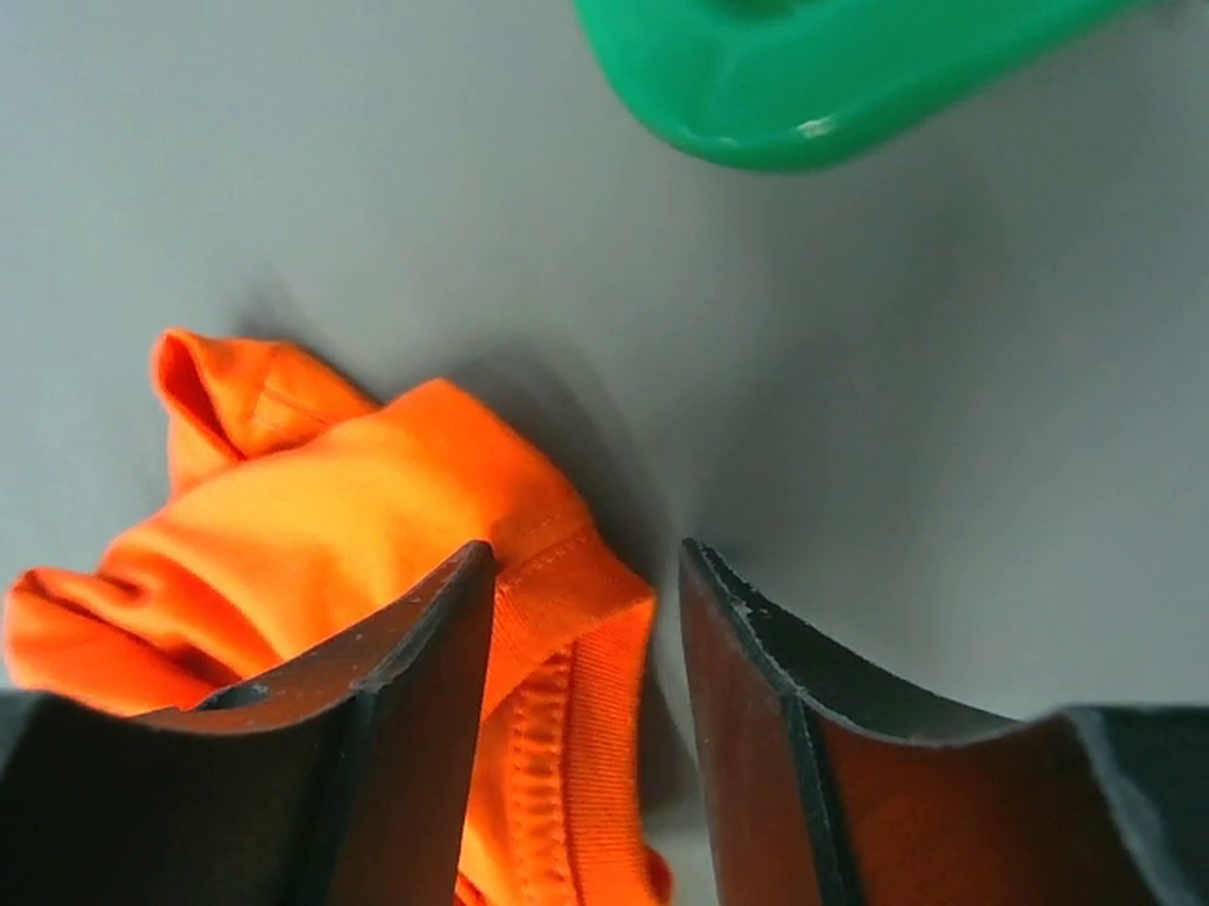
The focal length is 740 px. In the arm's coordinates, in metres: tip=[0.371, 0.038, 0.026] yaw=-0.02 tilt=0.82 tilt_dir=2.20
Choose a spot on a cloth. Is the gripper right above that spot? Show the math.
Cloth: pixel (316, 501)
Spot straight below the gripper: (585, 559)
Offset right in the image ~ -0.063 m
Offset up in the image ~ 0.006 m
Image right, in the arm's axes = (cos(yaw), sin(yaw)) = (cos(-0.02), sin(-0.02)) = (1.000, -0.020)
Image up, in the arm's axes = (-sin(yaw), cos(yaw)) = (0.020, 1.000)
Move = offset right * image right + offset up * image up = -0.063 * (1.000, -0.020) + 0.006 * (0.020, 1.000) = (-0.063, 0.007) m
New position = tip + move = (0.371, 0.038) + (-0.063, 0.007) = (0.308, 0.045) m
Length of the move = sqrt((-0.063)**2 + 0.007**2) = 0.063 m
Lined up (within 0.02 m)? 0.063 >= 0.02, so no
